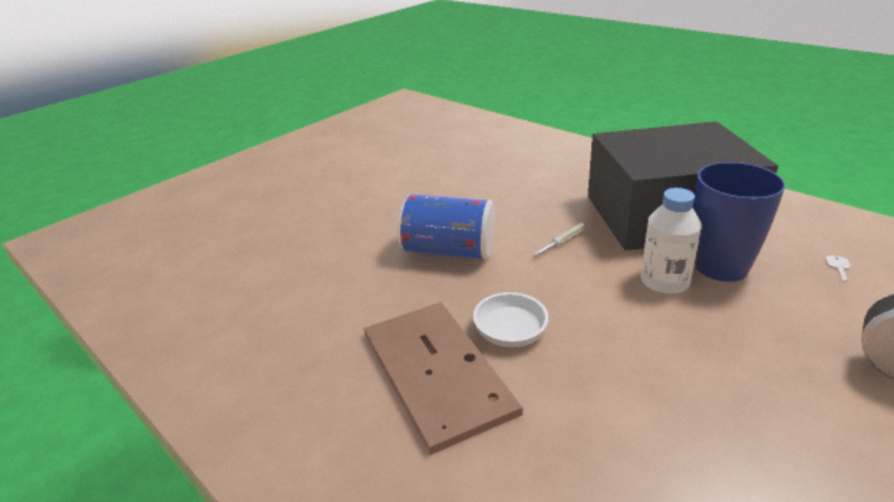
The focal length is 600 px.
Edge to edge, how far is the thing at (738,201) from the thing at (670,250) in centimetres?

0.6 cm

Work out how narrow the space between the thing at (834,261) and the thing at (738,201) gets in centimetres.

8.8 cm

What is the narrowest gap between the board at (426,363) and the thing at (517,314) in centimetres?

1.2 cm

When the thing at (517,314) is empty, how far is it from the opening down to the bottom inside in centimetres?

1.3 cm

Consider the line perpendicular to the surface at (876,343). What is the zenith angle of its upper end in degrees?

90°

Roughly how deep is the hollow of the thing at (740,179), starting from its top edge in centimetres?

11.3 cm

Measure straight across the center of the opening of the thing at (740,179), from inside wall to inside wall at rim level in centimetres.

8.2 cm

